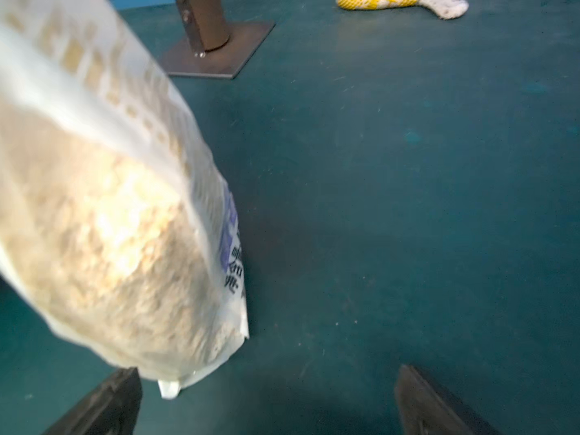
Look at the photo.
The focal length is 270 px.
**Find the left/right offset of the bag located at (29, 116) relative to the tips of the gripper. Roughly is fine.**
From here, 2 in left.

